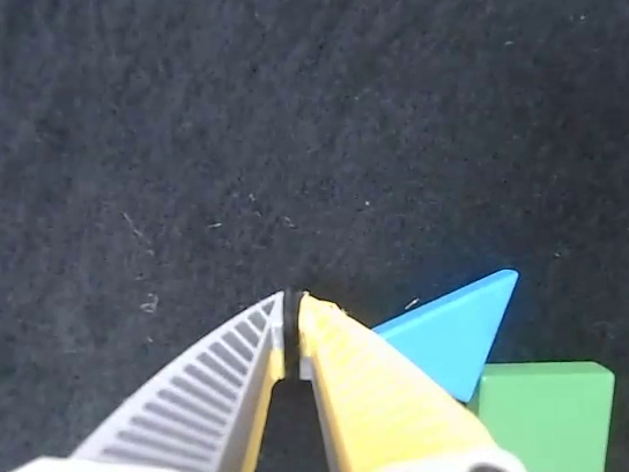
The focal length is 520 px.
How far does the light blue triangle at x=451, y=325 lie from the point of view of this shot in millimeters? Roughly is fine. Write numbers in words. one hundred twenty-three millimetres
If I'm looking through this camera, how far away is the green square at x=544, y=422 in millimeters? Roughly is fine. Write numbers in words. one hundred thirty millimetres
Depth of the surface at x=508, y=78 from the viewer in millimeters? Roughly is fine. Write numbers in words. one hundred thirty-one millimetres
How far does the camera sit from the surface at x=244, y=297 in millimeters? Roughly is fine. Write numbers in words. one hundred thirty millimetres
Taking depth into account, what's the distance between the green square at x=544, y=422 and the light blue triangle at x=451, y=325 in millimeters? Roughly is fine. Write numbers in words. thirty-six millimetres
